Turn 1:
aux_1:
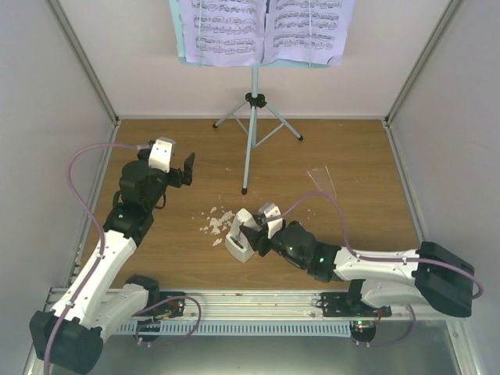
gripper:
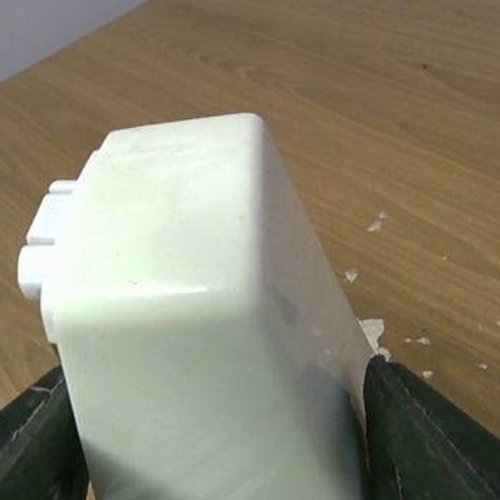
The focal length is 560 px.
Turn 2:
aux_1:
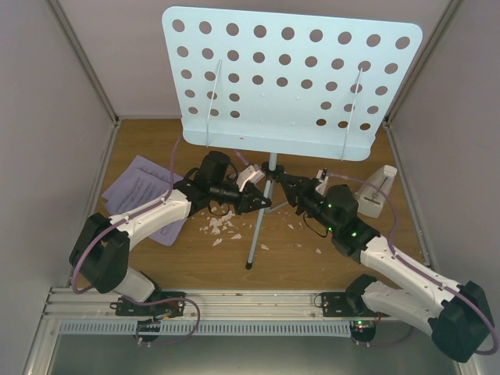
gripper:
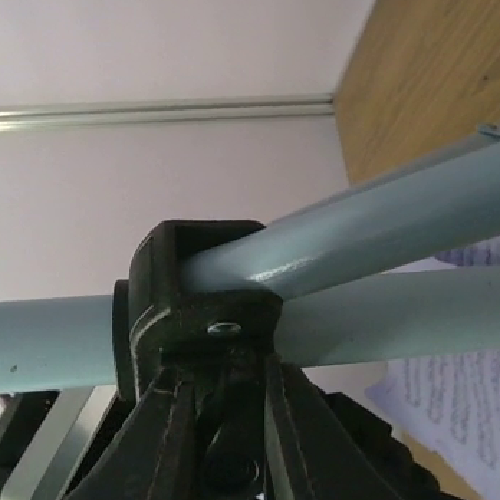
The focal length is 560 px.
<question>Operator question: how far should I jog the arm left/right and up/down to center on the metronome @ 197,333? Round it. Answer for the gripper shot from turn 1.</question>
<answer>0 inches left; 1 inch up</answer>
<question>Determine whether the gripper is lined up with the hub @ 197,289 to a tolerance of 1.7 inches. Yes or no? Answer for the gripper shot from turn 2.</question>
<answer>yes</answer>
